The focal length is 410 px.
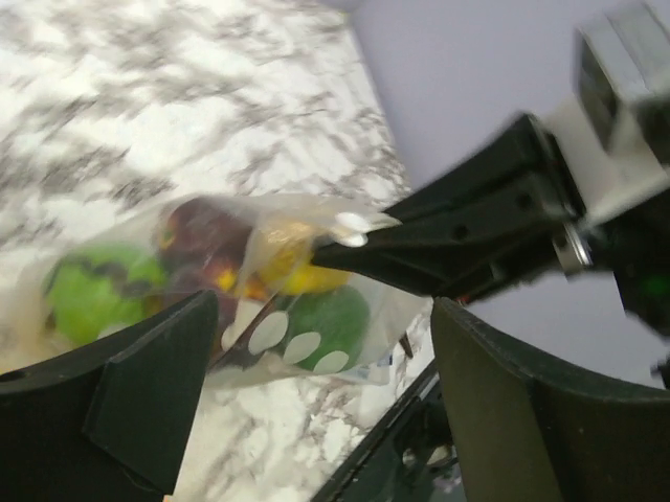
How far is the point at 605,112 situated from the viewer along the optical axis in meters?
0.16

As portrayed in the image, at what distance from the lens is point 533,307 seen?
2.734ft

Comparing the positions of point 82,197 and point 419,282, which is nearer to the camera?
point 419,282

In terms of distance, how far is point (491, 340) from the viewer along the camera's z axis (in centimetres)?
9.9

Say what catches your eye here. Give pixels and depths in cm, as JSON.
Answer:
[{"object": "green striped toy ball", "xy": [88, 294], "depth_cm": 23.3}]

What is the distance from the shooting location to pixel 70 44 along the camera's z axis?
39.2 cm

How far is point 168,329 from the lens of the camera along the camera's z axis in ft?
0.35

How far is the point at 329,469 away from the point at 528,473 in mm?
471

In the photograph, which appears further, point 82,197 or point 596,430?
point 82,197

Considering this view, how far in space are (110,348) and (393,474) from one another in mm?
575

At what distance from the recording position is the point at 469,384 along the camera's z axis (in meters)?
0.11

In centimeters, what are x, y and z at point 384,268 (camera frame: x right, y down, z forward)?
(2.7, 0.7, 23.8)

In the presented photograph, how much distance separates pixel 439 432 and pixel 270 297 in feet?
1.70

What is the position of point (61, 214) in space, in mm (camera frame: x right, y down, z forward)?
(-234, -35, 343)

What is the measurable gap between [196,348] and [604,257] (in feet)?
0.75

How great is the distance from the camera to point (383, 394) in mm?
609

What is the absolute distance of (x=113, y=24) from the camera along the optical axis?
434mm

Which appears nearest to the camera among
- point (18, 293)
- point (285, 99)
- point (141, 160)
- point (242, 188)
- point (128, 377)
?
point (128, 377)
